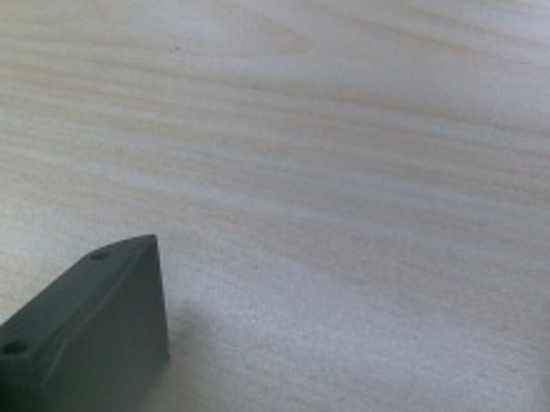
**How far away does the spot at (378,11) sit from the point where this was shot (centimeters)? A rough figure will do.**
Depth: 17cm.

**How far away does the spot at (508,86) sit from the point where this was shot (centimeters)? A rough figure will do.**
Depth: 15cm.

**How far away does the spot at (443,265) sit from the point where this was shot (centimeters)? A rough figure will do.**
Depth: 13cm.

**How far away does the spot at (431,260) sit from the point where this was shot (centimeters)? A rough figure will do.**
Depth: 13cm.

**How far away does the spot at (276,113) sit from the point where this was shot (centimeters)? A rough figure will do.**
Depth: 15cm.

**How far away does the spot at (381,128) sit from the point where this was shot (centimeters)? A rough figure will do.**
Depth: 15cm.

